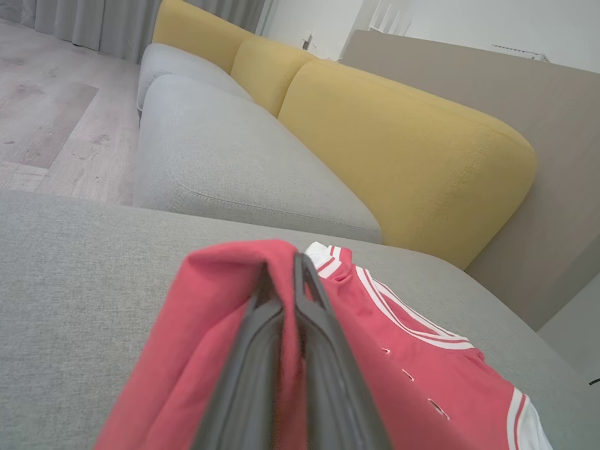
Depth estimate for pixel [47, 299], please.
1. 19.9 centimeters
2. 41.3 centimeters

1. 19.9 centimeters

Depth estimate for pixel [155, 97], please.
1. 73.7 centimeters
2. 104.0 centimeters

2. 104.0 centimeters

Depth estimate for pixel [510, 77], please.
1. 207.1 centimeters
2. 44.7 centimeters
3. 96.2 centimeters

3. 96.2 centimeters

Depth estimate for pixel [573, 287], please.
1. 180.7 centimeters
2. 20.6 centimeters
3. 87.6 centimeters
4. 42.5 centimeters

3. 87.6 centimeters

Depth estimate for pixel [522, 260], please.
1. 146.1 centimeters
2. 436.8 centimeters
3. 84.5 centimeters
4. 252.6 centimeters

3. 84.5 centimeters

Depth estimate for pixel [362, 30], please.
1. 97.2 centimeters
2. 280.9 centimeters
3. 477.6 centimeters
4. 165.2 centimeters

4. 165.2 centimeters

